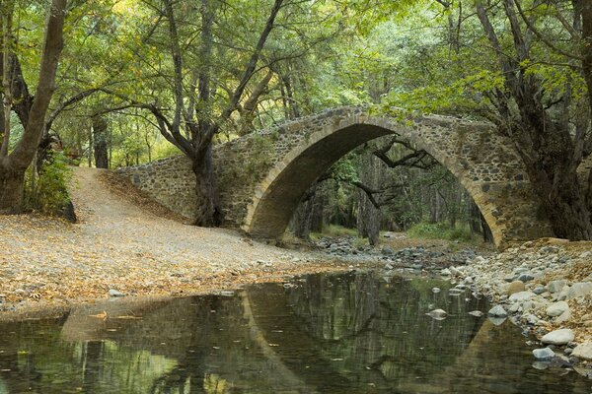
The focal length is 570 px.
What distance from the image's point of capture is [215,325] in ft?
17.4

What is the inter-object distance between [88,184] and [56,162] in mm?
5483

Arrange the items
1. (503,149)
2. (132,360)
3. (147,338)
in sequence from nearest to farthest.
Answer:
(132,360), (147,338), (503,149)

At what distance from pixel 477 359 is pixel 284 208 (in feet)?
42.8

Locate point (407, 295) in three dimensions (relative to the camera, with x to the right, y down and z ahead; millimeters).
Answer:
(1607, 1409, 8203)

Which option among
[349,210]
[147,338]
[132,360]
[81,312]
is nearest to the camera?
[132,360]

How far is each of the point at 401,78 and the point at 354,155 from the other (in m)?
4.01

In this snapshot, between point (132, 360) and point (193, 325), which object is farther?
point (193, 325)

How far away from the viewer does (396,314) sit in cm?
645

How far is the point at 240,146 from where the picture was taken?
651 inches

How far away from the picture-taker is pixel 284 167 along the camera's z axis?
620 inches

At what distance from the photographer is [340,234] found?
85.6ft

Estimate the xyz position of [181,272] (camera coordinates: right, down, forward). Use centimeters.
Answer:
(-177, 116, 880)

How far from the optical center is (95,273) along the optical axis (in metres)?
7.47

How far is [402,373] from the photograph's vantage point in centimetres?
384

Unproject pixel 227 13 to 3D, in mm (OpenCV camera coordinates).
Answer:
(-1633, -4383, 13617)

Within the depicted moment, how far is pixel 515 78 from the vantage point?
10703 millimetres

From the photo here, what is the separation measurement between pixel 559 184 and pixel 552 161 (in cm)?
52

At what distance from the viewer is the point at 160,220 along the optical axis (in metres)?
14.9

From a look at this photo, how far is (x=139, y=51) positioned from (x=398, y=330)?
874cm

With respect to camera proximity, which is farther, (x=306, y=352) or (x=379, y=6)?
(x=379, y=6)

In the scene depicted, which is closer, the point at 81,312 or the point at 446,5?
the point at 81,312

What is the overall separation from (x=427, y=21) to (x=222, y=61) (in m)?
5.00
